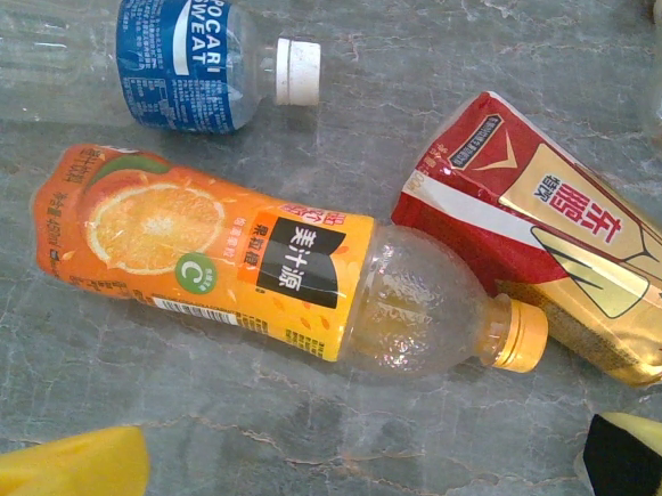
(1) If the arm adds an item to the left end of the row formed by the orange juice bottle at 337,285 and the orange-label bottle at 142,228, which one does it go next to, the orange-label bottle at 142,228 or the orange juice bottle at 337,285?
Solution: the orange-label bottle
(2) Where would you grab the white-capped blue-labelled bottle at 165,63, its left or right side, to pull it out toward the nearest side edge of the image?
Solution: left
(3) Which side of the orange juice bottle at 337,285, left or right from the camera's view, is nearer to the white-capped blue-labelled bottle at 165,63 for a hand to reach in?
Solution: left
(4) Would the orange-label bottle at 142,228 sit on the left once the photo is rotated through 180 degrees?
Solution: no
